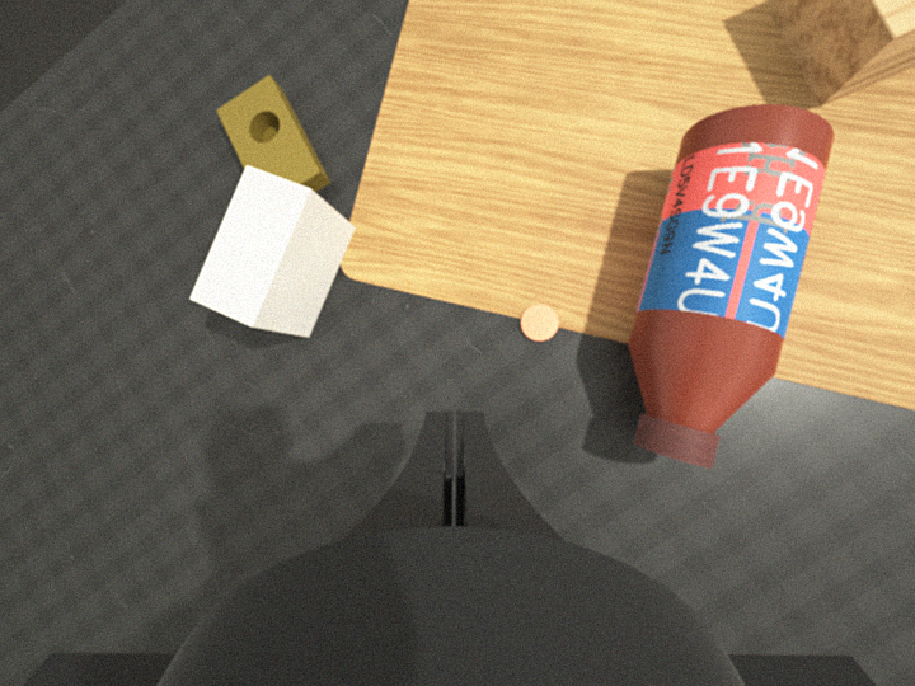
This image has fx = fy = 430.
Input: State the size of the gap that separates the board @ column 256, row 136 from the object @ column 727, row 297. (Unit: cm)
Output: ~17.3 centimeters
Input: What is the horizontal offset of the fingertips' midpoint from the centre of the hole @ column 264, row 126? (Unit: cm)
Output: ~19.7 centimeters
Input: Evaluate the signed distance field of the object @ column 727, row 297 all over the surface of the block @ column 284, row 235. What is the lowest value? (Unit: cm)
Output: ~15.0 centimeters
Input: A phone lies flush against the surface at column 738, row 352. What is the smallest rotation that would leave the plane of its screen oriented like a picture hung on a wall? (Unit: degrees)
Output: ~81 deg
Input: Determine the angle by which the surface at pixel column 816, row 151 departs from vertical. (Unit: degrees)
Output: ~57 deg
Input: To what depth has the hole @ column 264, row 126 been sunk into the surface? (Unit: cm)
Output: ~1.2 centimeters
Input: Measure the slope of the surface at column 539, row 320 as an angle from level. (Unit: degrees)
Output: ~0 deg
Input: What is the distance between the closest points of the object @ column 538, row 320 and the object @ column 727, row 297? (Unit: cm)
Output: ~3.5 centimeters
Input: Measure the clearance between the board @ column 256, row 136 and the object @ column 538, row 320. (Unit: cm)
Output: ~13.2 centimeters
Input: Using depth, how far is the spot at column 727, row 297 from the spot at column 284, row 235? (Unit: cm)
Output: ~18.0 centimeters
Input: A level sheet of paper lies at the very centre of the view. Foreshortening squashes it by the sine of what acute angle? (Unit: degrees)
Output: ~80 deg
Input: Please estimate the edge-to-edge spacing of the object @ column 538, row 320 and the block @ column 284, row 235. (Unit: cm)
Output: ~10.4 centimeters
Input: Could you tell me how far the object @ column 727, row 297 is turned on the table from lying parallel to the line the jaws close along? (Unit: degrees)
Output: ~75 deg
